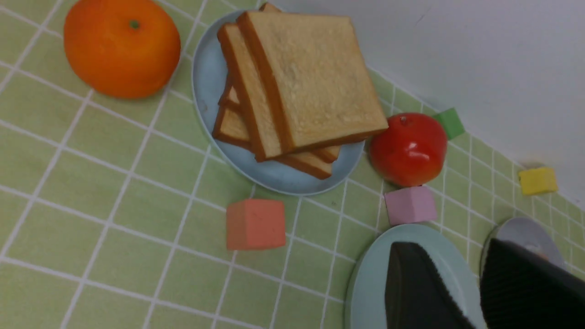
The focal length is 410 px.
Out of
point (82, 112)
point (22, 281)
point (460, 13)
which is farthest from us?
point (460, 13)

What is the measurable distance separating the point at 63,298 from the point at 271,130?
0.590 ft

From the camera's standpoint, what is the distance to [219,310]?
310 mm

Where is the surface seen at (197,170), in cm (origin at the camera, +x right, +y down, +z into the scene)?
(-7.9, 0.0, 33.5)

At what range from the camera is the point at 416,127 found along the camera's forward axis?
1.302 ft

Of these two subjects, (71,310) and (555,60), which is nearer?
(71,310)

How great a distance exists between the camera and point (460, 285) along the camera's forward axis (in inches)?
17.97

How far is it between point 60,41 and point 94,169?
4.03 inches

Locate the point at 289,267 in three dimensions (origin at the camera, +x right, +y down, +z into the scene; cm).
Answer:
(-0.5, 8.4, 35.6)

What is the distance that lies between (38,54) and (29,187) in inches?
3.93

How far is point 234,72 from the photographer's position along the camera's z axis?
0.329m

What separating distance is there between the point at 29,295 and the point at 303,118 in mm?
213

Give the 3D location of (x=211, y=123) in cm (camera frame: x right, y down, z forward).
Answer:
(-7.1, -4.0, 35.0)

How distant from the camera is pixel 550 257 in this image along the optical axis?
23.59 inches

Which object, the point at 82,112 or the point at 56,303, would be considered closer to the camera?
the point at 56,303

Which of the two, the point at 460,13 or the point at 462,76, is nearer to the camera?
the point at 460,13

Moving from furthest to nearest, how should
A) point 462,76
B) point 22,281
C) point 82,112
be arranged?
point 462,76 > point 82,112 > point 22,281

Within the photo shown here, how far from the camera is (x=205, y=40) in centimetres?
35.8

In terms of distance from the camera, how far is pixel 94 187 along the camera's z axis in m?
0.288

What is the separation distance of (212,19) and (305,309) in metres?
0.276

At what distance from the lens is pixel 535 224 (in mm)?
590

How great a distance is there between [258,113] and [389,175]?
0.533 ft

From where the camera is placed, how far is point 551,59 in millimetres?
442
